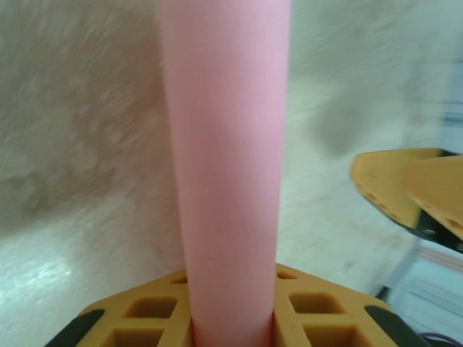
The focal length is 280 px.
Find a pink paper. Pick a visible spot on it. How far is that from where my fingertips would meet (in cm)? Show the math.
Where the fingertips would meet: at (231, 274), depth ≈ 9.4 cm
Pink paper: at (226, 47), depth ≈ 3.9 cm
Ahead = object depth - fingertip depth = 3.9 - 9.4 = -5.5 cm
Right of the fingertips ≈ -0.1 cm
Down from the fingertips ≈ -5.1 cm
Straight-line distance = sqrt(ahead^2 + right^2 + down^2) = sqrt((-5.5)^2 + (-0.1)^2 + (-5.1)^2) = 7.5 cm
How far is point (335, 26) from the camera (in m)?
0.200
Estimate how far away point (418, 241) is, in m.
0.619
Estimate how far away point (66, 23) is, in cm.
9.2
